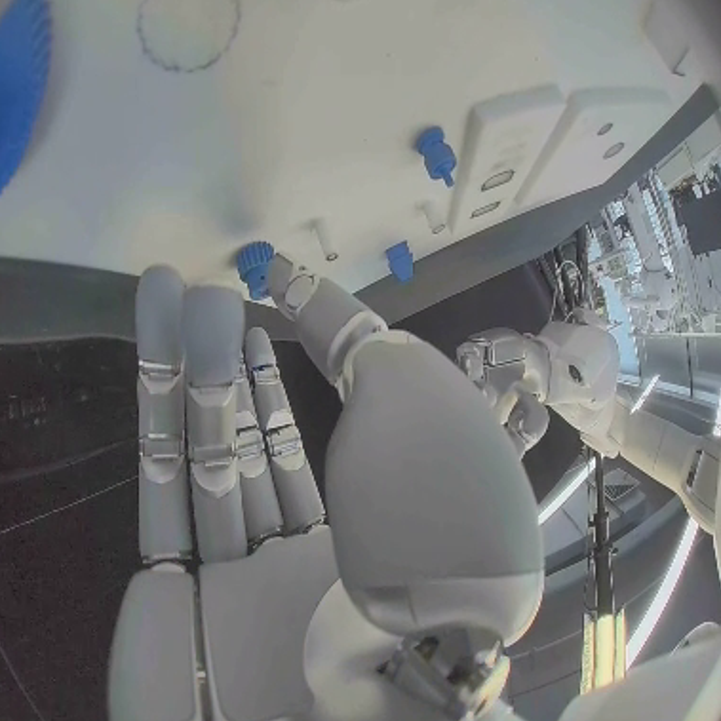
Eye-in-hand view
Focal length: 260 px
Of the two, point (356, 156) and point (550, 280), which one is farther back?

Point (550, 280), it's more distant.

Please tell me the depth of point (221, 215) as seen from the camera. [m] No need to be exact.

Estimated at 0.10 m.

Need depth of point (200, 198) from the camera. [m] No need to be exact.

Its depth is about 0.08 m.

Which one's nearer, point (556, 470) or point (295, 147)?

Pretty sure it's point (295, 147).

